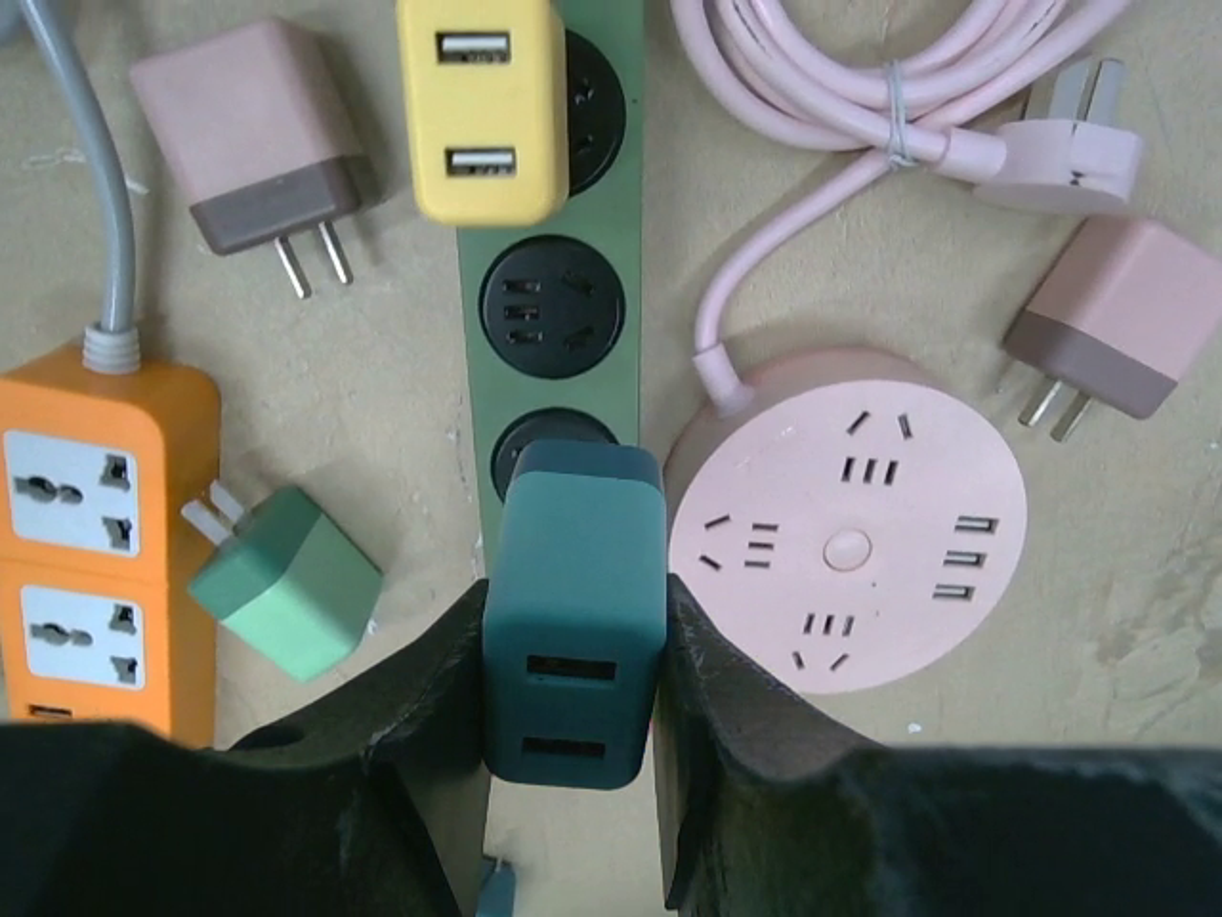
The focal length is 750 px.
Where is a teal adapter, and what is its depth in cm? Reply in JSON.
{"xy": [575, 612], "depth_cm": 10.3}
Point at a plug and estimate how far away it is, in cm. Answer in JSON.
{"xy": [1127, 310], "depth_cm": 19.7}
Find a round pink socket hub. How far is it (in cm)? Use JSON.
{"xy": [850, 511], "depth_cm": 21.6}
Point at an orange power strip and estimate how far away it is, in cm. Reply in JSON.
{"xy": [107, 639], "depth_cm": 22.1}
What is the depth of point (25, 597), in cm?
21.4
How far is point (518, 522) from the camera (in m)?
0.115
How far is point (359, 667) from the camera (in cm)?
26.9
